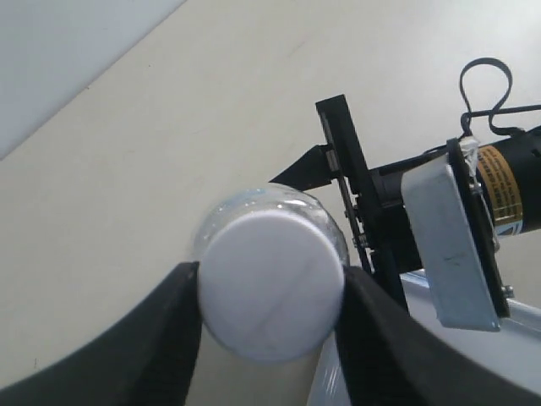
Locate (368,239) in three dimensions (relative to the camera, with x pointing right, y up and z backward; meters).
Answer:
(0.057, -0.031, -0.236)

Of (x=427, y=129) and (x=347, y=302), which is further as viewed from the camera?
(x=427, y=129)

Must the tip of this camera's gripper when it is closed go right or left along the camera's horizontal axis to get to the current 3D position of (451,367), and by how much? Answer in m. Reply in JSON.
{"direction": "right", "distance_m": 0.029}

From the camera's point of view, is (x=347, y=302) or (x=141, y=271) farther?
(x=141, y=271)

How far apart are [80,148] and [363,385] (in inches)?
14.82

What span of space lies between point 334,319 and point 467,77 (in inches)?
16.09

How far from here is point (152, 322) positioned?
3.29 inches

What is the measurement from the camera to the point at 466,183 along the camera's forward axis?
171 millimetres

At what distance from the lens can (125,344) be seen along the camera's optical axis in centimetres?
7.6

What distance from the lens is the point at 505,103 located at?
421 millimetres

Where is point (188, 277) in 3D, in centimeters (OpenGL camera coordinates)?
(-2.0, -2.3, -10.3)

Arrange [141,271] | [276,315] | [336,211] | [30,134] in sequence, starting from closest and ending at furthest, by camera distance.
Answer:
[276,315]
[141,271]
[336,211]
[30,134]

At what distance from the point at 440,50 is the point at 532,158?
26.2 cm

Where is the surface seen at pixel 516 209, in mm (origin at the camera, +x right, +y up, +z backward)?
(133, -13, -225)

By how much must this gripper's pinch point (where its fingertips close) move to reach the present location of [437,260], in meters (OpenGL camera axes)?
(0.068, 0.001, -0.054)

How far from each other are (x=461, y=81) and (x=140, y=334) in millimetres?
431

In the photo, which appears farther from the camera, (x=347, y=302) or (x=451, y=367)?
(x=347, y=302)

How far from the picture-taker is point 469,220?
0.558 ft

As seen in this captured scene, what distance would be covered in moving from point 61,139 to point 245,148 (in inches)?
6.71

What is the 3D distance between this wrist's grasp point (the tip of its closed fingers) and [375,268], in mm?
141

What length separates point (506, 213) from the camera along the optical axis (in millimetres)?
226

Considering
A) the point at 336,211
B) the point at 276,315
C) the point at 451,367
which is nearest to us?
the point at 451,367

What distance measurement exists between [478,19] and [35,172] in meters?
0.488

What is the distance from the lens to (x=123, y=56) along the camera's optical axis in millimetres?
437

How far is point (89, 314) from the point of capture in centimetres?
31.8

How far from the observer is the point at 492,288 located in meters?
0.168

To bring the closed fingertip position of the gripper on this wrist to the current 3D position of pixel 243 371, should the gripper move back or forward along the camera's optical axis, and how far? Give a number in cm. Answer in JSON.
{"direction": "back", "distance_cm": 5.2}
